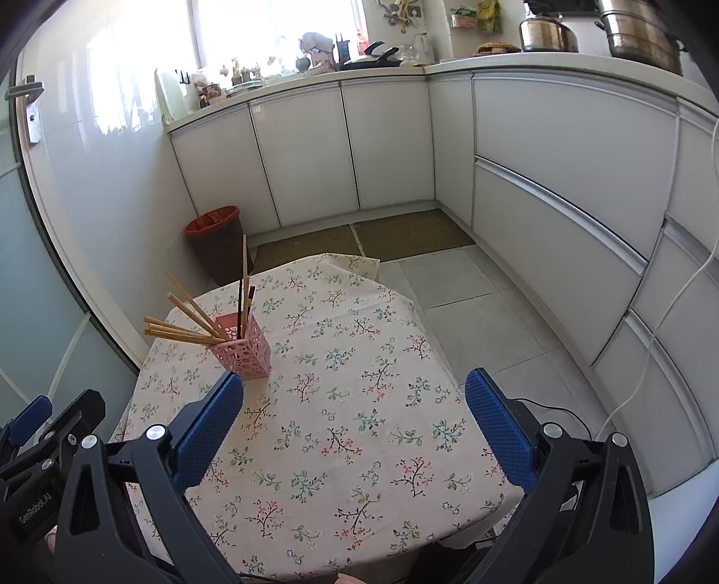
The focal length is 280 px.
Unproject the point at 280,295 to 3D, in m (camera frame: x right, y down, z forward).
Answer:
(-0.168, -0.003, 0.610)

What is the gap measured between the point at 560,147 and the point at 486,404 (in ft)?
2.288

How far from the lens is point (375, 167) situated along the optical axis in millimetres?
1209

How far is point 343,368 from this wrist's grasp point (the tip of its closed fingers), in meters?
0.328

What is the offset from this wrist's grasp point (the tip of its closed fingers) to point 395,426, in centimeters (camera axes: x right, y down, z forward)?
(5.6, 14.5, 22.4)

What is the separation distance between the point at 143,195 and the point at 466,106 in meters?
1.221

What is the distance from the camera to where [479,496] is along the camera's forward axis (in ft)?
0.828

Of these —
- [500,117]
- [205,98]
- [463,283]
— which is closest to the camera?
[500,117]

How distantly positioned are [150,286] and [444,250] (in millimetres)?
1149

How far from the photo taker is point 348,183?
124.4cm

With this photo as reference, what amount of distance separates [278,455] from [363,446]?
0.405ft

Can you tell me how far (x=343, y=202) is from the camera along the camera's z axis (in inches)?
51.52

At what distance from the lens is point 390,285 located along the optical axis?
100.9cm

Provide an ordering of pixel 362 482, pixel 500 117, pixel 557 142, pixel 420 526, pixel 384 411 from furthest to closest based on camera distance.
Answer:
1. pixel 500 117
2. pixel 557 142
3. pixel 384 411
4. pixel 362 482
5. pixel 420 526

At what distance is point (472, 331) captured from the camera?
30.83 inches

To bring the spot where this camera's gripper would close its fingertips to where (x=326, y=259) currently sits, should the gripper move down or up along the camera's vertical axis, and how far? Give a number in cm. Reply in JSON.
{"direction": "up", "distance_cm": 12.8}

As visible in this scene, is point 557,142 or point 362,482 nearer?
point 362,482

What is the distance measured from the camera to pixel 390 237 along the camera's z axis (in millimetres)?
1263

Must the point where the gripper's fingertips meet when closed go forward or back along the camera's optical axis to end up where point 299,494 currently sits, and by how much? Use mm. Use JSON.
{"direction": "forward", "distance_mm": 162}

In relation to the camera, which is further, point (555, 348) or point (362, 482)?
point (555, 348)

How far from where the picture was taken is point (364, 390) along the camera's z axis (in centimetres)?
40.8

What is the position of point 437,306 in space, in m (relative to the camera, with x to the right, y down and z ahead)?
(0.276, 0.030, 0.891)

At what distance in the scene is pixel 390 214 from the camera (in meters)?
1.403

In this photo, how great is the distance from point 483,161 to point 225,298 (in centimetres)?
92.8

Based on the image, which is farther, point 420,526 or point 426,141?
point 426,141

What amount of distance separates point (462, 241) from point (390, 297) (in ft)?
2.502

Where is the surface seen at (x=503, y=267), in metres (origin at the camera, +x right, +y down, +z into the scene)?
(0.572, -0.112, 0.958)
